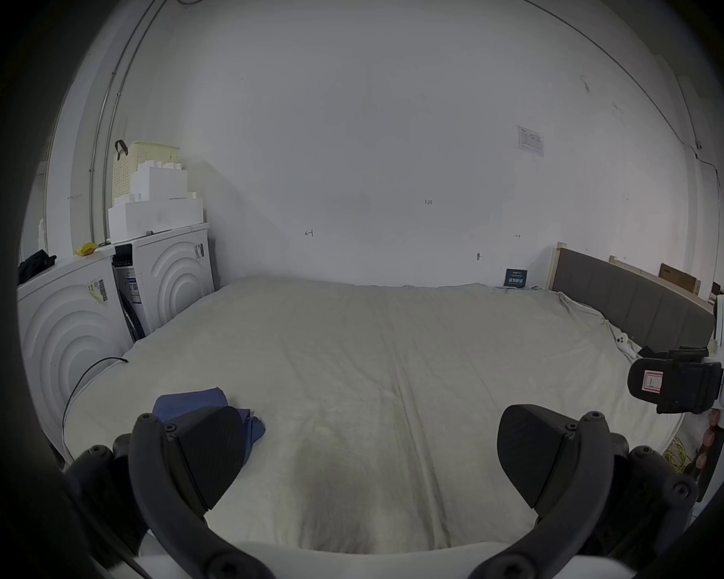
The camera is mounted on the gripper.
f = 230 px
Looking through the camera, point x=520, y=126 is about 97.8 centimeters away.
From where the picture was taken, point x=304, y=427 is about 38.6 centimeters away.
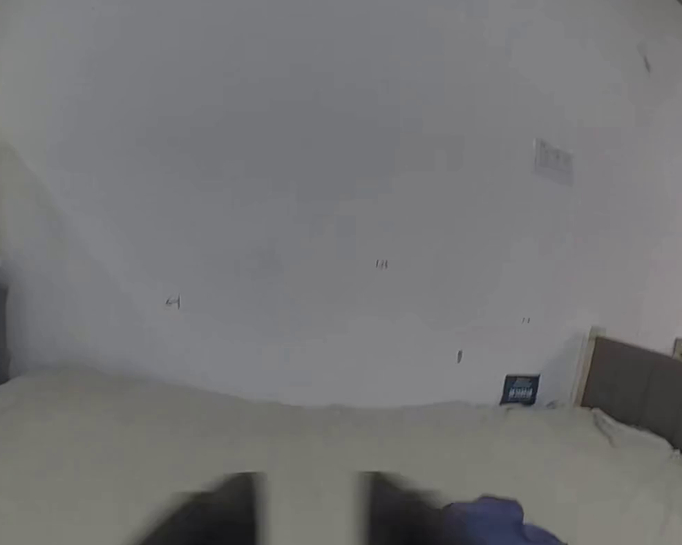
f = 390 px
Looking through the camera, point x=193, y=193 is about 114.2 centimeters away.
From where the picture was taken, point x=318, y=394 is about 124.1 centimeters away.
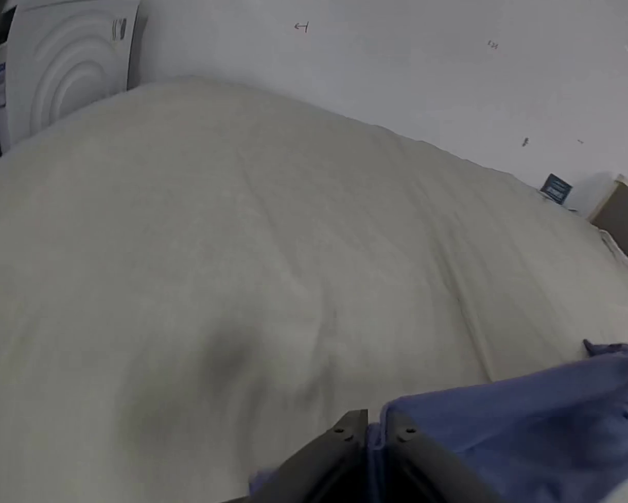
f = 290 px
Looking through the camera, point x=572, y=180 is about 100.7 centimeters away.
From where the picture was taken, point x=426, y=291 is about 32.1 centimeters away.
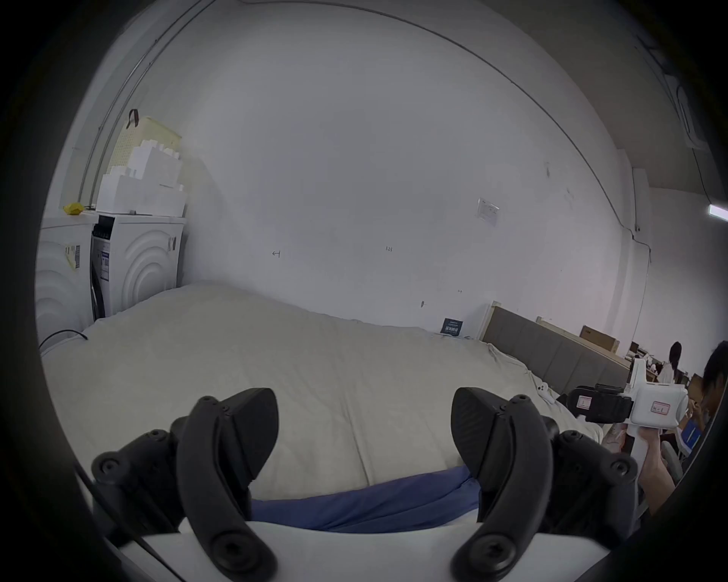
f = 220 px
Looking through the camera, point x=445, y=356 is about 102.9 centimeters away.
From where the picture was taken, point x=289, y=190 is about 110.5 centimeters away.
